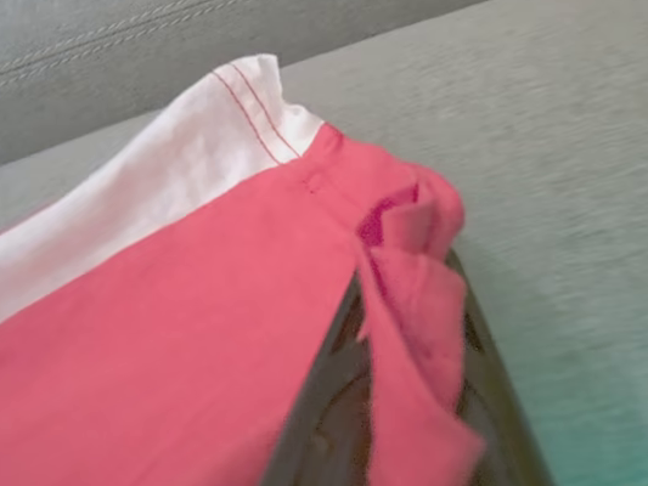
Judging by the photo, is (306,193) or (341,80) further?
(341,80)

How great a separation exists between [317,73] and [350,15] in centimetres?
12.5

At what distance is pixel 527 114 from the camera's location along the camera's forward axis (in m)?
0.160

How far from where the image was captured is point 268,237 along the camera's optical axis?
5.79 inches

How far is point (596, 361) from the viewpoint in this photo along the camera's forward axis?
113mm

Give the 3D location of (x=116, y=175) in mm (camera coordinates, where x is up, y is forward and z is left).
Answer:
(18, 167, 55)

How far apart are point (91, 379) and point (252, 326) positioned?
0.039 metres

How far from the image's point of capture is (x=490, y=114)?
165 mm

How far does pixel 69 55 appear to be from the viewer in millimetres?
343

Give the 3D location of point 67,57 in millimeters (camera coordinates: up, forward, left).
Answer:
(102, 344, 140)

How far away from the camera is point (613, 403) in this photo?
0.108 meters

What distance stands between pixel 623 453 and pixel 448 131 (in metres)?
0.095

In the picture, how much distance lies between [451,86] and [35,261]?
126mm

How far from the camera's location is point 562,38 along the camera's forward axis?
0.180 metres

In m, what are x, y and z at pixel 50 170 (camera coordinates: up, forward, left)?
(0.025, 0.220, 0.094)

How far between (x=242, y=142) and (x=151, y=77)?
0.204m

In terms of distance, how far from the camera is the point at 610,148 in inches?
5.60

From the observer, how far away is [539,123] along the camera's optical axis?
0.511 feet

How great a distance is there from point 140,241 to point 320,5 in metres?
0.203

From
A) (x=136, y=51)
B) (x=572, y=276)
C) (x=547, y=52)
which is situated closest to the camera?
(x=572, y=276)

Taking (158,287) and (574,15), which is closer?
(158,287)

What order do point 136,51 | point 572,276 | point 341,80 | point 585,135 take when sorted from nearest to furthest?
point 572,276
point 585,135
point 341,80
point 136,51

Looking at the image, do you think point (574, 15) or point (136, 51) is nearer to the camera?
point (574, 15)
